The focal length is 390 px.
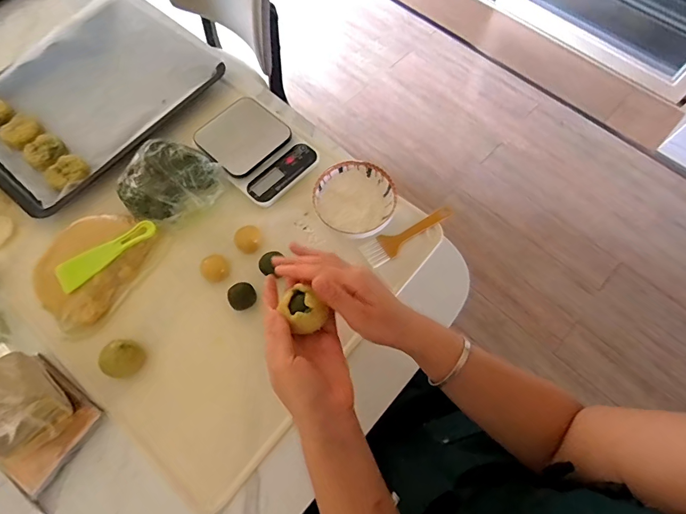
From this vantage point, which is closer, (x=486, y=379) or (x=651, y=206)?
(x=486, y=379)

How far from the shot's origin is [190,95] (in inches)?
26.72

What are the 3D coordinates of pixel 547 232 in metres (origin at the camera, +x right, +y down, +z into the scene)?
(0.734, -0.087, 1.397)

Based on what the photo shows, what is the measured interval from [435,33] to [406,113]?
0.470 metres

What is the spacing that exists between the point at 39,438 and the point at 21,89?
0.583 meters

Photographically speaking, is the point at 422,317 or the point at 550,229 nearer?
the point at 422,317

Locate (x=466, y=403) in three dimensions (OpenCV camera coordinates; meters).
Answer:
(0.131, 0.156, 0.415)

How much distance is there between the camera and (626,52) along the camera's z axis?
1587mm

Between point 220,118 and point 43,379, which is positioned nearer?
point 43,379

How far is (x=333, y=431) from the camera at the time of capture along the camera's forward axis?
34.5 cm

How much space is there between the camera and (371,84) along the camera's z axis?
65.72 inches

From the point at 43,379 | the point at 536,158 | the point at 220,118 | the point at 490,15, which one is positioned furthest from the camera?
the point at 490,15

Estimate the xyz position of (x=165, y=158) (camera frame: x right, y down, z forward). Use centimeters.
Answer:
(-24.7, -13.8, 54.4)

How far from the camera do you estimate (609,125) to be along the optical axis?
156.5cm

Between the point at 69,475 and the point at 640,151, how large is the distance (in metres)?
1.941

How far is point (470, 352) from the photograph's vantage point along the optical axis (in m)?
0.410

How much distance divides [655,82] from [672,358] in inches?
44.95

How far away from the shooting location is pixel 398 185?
1514 mm

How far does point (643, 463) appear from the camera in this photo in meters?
0.307

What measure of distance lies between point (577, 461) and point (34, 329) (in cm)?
66.7

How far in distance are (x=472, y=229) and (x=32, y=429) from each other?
50.74 inches

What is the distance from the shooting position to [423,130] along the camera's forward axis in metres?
1.605

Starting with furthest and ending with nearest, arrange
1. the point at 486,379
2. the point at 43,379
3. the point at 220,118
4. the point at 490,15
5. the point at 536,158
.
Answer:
1. the point at 490,15
2. the point at 536,158
3. the point at 220,118
4. the point at 43,379
5. the point at 486,379
